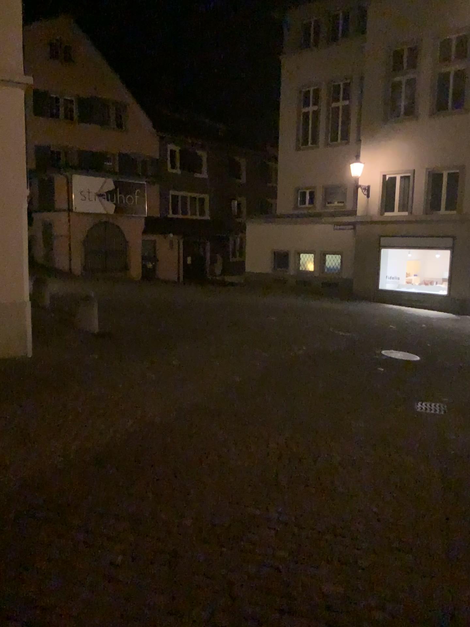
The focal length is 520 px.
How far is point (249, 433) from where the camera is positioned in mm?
4801

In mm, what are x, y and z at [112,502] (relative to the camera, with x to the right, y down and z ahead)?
(-770, 1238, 3303)

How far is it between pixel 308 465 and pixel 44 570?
2264mm

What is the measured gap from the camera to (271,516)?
3309 millimetres

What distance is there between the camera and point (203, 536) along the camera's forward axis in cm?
299

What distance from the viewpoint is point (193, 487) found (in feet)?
11.9

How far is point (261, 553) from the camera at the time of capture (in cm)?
286

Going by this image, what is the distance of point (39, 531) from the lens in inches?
114

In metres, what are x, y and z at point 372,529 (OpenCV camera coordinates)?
(0.86, 1.39, 3.25)

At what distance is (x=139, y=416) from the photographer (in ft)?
16.3

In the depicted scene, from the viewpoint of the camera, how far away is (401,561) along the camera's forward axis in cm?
291

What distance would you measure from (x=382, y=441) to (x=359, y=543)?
6.53 feet

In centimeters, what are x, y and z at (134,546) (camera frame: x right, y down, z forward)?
(-54, 129, 281)

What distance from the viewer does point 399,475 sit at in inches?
164
